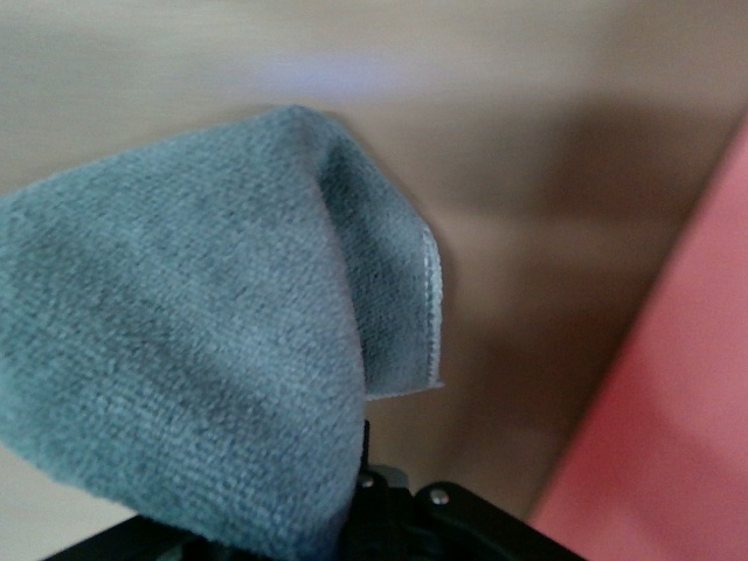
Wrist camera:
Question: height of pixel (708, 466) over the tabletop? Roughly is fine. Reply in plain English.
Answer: Pixel (708, 466) is 6 centimeters above the tabletop.

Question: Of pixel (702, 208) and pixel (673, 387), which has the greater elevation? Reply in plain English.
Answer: The one that's higher is pixel (673, 387).

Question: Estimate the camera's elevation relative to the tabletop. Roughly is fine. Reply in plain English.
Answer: The camera is 15 centimeters above the tabletop.

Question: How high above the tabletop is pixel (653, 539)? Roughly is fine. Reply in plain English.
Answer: Measured up from the tabletop, pixel (653, 539) is at 6 centimeters.

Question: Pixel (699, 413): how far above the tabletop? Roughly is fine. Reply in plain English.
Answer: Relative to the tabletop, the height of pixel (699, 413) is 4 centimeters.

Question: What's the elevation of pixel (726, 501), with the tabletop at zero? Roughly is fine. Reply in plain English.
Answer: Pixel (726, 501) is 7 centimeters above the tabletop.

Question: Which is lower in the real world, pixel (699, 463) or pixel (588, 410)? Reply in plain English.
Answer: The one that's lower is pixel (588, 410).

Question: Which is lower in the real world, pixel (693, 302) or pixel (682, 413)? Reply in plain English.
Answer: The one that's lower is pixel (693, 302).

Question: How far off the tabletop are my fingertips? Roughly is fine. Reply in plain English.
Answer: The fingertips are 3 centimeters off the tabletop.

